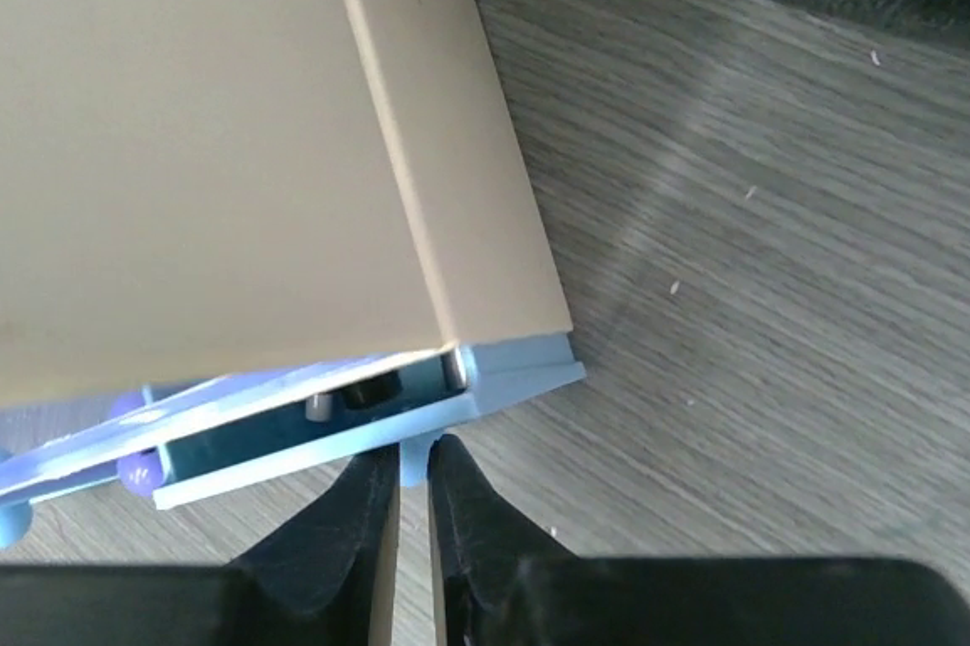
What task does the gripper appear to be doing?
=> Opening or closing a small drawer
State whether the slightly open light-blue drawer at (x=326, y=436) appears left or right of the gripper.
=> For the slightly open light-blue drawer at (x=326, y=436), it's left.
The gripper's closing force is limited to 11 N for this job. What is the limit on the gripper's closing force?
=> The closing force is limited to 11 N.
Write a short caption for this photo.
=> A dark gripper holds the knob of a slightly open light-blue drawer in a tan-topped cabinet.
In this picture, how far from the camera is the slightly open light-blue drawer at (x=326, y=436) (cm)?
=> Looks like 13.5 cm.
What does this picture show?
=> A two-fingered gripper grasps the blue knob of a small light-blue drawer with items inside, under a tan cabinet top on a grey wood-grain surface.
